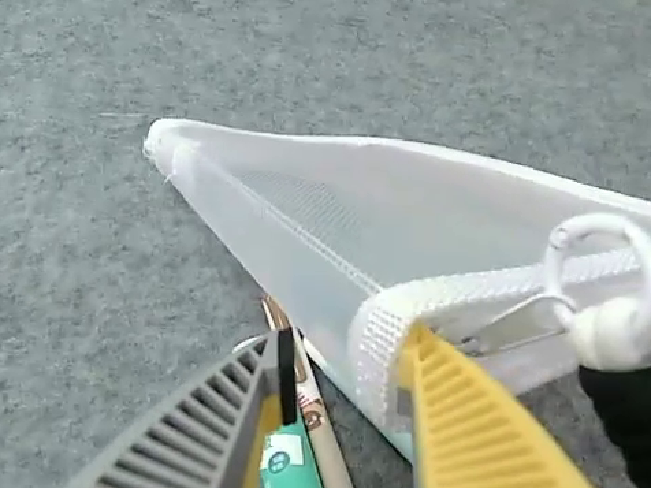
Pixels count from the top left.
Range to the spot at pixel column 67, row 334? 25.1 centimetres
Need depth of the spot at pixel column 650, row 417 from the camera. 10.2 centimetres
how far apart the spot at pixel column 635, row 189 and the spot at pixel column 156, row 435 34.4 centimetres
Estimate how far the spot at pixel column 70, row 245 lies from the spot at pixel column 650, row 417 in the physical scene. 24.2 centimetres
How far from the spot at pixel column 34, row 315 is the spot at pixel column 67, row 334? 1.6 centimetres
Is the spot at pixel column 156, row 435 further back in the scene than the spot at pixel column 70, row 245? No
